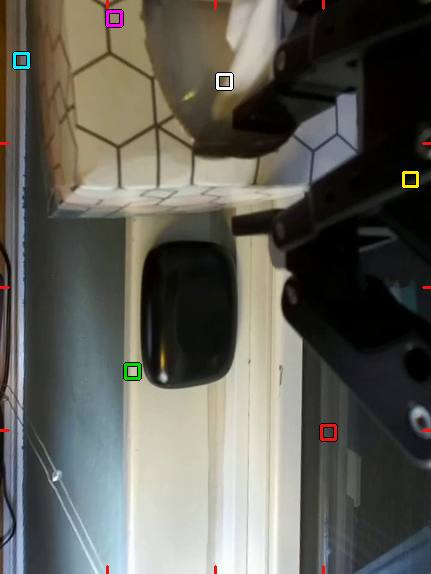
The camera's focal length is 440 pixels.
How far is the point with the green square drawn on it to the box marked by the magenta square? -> 7.9 inches.
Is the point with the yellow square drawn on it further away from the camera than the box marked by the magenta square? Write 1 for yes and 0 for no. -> 0
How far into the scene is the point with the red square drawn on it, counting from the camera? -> 10.9 inches.
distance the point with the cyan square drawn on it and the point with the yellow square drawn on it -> 42.2 inches.
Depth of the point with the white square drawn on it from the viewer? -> 5.8 inches.
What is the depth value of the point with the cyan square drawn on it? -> 36.2 inches.
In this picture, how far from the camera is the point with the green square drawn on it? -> 10.8 inches.
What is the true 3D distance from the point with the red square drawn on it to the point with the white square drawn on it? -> 8.5 inches.
